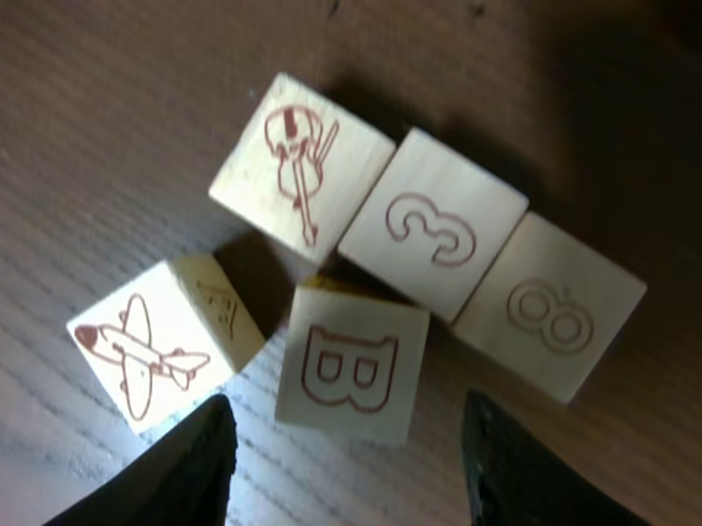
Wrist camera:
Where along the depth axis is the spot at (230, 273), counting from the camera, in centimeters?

It's about 13.2 cm away.

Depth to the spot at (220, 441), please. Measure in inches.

About 3.3 in.

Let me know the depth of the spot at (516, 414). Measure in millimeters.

131 mm or so.

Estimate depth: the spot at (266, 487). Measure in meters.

About 0.135 m from the camera.

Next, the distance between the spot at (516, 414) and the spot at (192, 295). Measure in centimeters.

Looks like 9.2 cm.

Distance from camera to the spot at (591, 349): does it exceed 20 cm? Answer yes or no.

no

